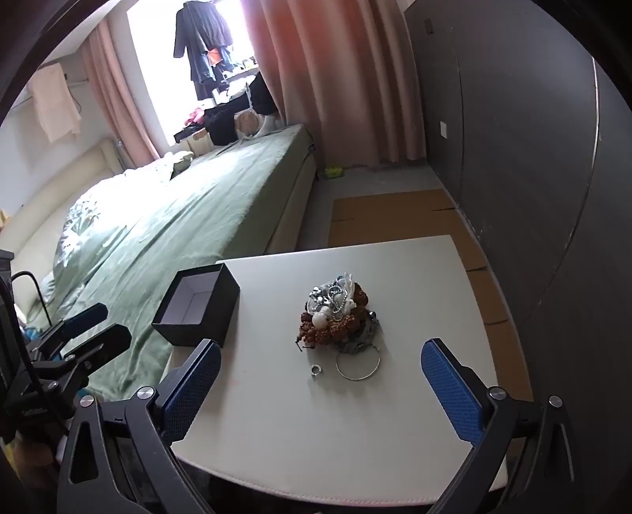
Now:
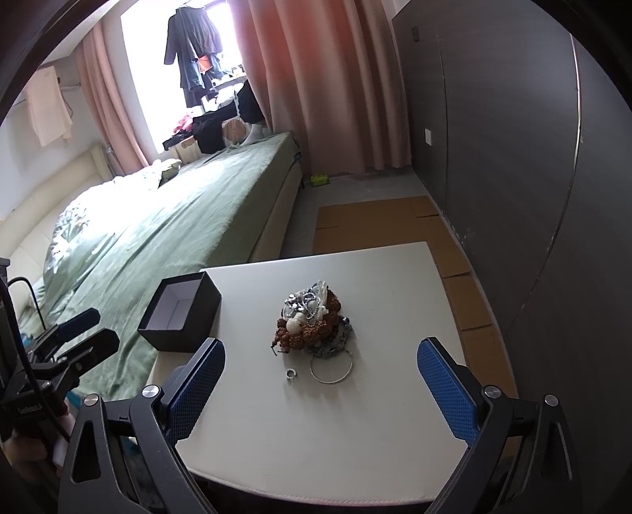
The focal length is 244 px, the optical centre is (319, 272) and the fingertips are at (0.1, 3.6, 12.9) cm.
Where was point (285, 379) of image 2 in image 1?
[310, 375]
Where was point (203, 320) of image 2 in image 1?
[222, 314]
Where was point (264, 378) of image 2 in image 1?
[287, 374]
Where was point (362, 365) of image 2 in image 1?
[390, 361]
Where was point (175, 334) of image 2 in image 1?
[192, 329]
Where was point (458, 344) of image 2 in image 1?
[486, 338]
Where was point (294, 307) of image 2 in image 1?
[319, 300]
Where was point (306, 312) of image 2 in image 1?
[333, 305]
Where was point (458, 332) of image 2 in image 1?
[484, 326]
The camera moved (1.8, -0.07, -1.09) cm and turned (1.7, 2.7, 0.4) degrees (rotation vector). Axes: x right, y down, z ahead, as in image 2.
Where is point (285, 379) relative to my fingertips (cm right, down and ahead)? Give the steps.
Match in image 1: (310, 375)
Lens distortion: too large to triangulate
Depth: about 26.6 cm
Right of the camera: about -4.0 cm
Down from the camera: about 12.6 cm
Offset = (right, down, depth) - fingertips = (-4.0, 12.6, 26.6) - (0.1, 3.6, 12.9) = (-4.1, 9.0, 13.7) cm
Would closing now pinch that exact spot? no
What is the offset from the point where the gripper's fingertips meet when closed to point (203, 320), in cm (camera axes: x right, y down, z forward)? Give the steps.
Match in image 1: (222, 314)
Lens distortion: small
With the camera's turn undone = (222, 314) rotated by (-1.7, -2.7, -0.4) degrees = (208, 323)
Parallax in x = 208 - 203 = 5 px, too small to triangulate
Depth: about 32.9 cm
Right of the camera: about -17.3 cm
Down from the camera: about 7.2 cm
Offset = (right, down, depth) - fingertips = (-17.3, 7.2, 32.9) - (0.1, 3.6, 12.9) = (-17.4, 3.6, 20.0) cm
Would closing now pinch that exact spot? no
